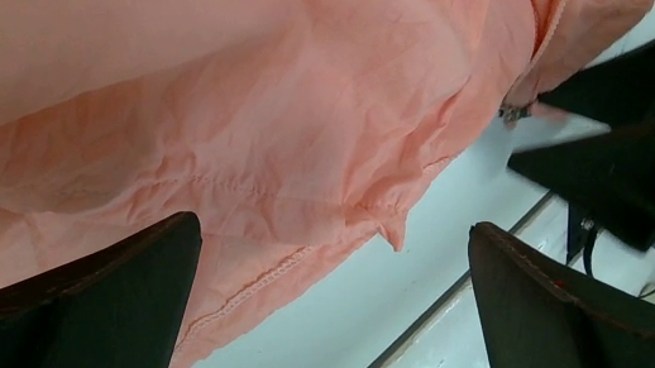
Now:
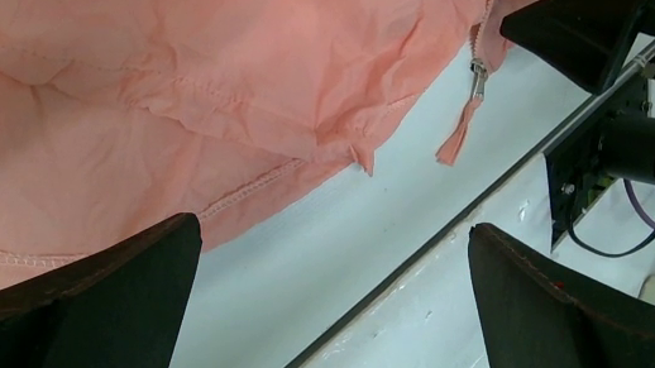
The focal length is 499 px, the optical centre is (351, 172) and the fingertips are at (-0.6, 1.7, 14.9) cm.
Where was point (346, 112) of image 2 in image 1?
[378, 184]
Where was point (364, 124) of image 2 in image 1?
[397, 199]
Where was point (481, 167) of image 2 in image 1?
[505, 210]
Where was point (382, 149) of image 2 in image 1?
[411, 214]
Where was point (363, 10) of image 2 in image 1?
[405, 81]
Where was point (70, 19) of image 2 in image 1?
[74, 146]
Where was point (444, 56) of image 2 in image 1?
[485, 114]
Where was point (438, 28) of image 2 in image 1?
[480, 84]
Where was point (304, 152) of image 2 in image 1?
[331, 236]
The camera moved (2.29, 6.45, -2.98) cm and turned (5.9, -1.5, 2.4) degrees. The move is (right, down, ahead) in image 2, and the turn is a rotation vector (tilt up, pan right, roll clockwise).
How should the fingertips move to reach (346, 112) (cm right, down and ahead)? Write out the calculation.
In image 1: (378, 184)
Lens distortion: small
Corrected for the turn = (378, 184) rotated by (-5.9, 1.5, -2.4) degrees = (393, 234)
Shift in y = 234 − 112 = 122 px
Pixels from centre = 234 − 172 = 62 px
Depth = (focal length × move down − pixels from centre × move ahead) / shift = (499 × 6.45 − 62 × (-2.98)) / 122 = (3218.55 − (-184.76)) / 122 = 3403.31 / 122 = 27.9 cm
Right of the camera = (x − centre x) × depth / focal length = (346 − 351) × 27.9 / 499 = -0.3 cm
Down from the camera = (y − centre y) × depth / focal length = (112 − 172) × 27.9 / 499 = -3.4 cm
Offset = (right, down, depth) − fingertips = (-0.3, -3.4, 27.9) − (-0.6, 1.7, 14.9) = (0.3, -5.1, 13.0) cm
Would closing now pinch that exact spot? no
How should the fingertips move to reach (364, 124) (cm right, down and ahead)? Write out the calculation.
In image 1: (397, 199)
Lens distortion: small
Corrected for the turn = (397, 199) rotated by (-5.9, 1.5, -2.4) degrees = (413, 249)
Shift in y = 249 − 124 = 125 px
Pixels from centre = 249 − 172 = 77 px
Depth = (focal length × move down − pixels from centre × move ahead) / shift = (499 × 6.45 − 77 × (-2.98)) / 125 = (3218.55 − (-229.46)) / 125 = 3448.01 / 125 = 27.6 cm
Right of the camera = (x − centre x) × depth / focal length = (364 − 351) × 27.6 / 499 = 0.7 cm
Down from the camera = (y − centre y) × depth / focal length = (124 − 172) × 27.6 / 499 = -2.7 cm
Offset = (right, down, depth) − fingertips = (0.7, -2.7, 27.6) − (-0.6, 1.7, 14.9) = (1.3, -4.4, 12.7) cm
Would closing now pinch that exact spot? no
